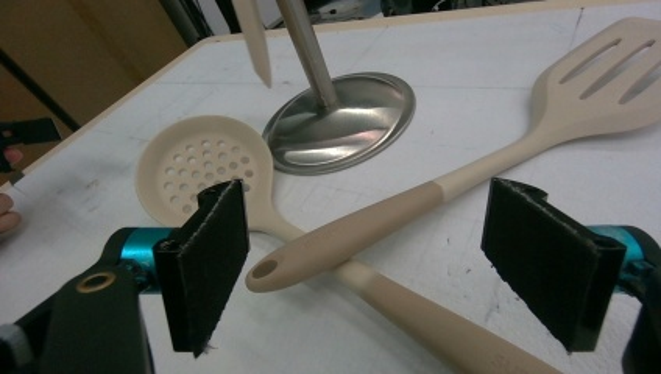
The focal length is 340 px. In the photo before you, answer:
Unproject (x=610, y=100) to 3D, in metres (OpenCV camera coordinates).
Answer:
(0.168, -0.052, 0.202)

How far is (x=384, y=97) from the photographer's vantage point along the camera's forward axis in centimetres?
30.2

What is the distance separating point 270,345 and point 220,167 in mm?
149

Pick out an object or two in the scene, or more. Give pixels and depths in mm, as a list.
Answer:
- perforated skimmer [206,170]: 272 mm
- slotted turner [499,159]: 205 mm

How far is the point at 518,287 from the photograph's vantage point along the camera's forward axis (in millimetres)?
86

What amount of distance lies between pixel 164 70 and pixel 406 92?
0.554 meters

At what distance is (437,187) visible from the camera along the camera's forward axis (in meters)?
0.192

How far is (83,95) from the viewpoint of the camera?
5.456 ft

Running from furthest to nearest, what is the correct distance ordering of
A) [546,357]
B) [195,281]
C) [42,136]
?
[42,136] → [546,357] → [195,281]

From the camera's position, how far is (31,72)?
1.506m

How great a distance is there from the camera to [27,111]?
1.527 m

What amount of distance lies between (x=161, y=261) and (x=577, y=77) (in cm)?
26.5

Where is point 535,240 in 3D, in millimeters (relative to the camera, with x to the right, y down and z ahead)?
(48, 13, 79)

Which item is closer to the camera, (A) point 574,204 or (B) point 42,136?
(A) point 574,204

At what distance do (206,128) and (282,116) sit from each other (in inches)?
3.19

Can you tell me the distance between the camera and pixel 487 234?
100mm

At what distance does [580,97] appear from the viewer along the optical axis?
21.3cm

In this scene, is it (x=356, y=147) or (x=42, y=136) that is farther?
(x=42, y=136)
